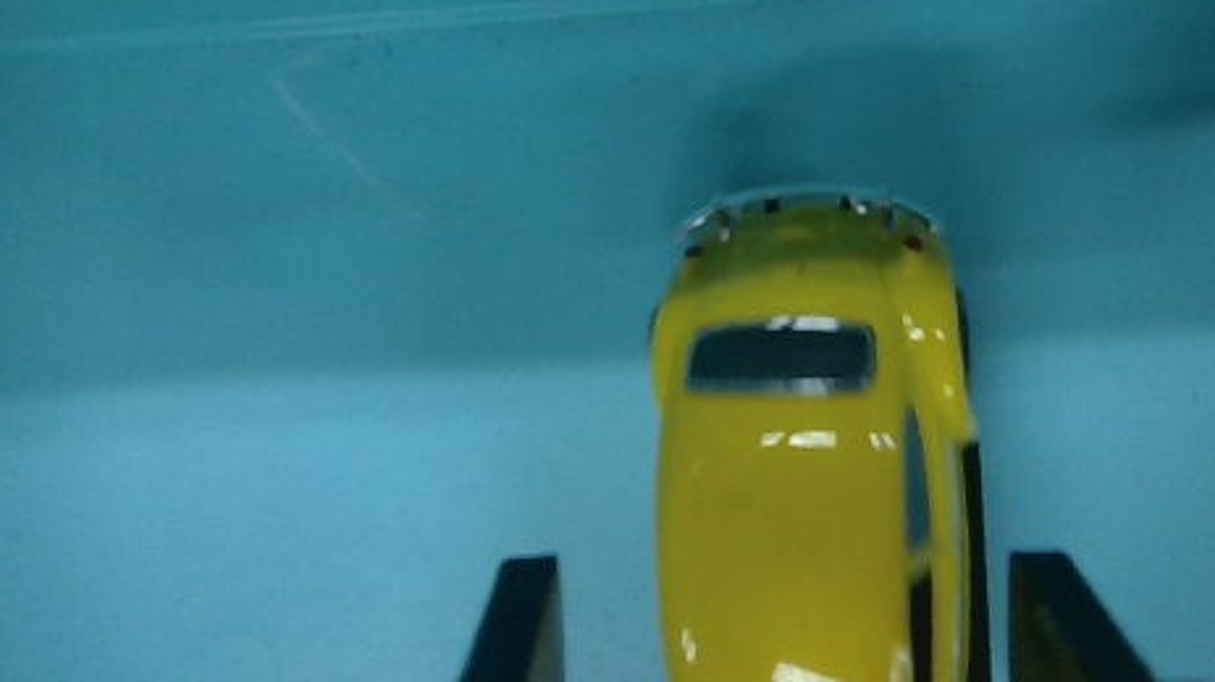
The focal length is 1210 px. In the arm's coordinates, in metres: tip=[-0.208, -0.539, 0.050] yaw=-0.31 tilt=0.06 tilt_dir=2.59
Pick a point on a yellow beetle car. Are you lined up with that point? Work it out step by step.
Yellow beetle car: at (825, 612)
Spot straight below the gripper: (785, 626)
Offset right in the image ≈ 0.005 m
Offset up in the image ≈ 0.003 m
Image right, in the arm's axes = (cos(yaw), sin(yaw)) = (cos(-0.31), sin(-0.31)) = (0.952, -0.305)
Image up, in the arm's axes = (-sin(yaw), cos(yaw)) = (0.305, 0.952)
Move = offset right × image right + offset up × image up = 0.005 × (0.952, -0.305) + 0.003 × (0.305, 0.952) = (0.006, 0.001) m
Goal = tip + move = (-0.208, -0.539) + (0.006, 0.001) = (-0.202, -0.538) m
Distance to move = √(0.006² + 0.001²) = 0.006 m
Lined up (within 0.02 m)? 0.006 < 0.02, so yes
